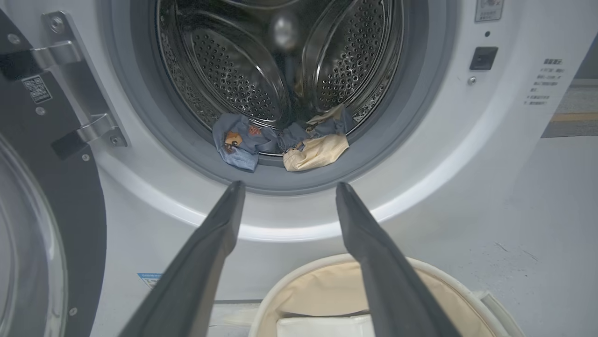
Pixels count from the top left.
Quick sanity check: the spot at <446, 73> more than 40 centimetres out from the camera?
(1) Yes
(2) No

(2) No

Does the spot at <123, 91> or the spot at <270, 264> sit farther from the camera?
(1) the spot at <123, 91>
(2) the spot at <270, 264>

(2) the spot at <270, 264>

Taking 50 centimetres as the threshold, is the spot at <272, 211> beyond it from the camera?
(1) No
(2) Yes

(1) No

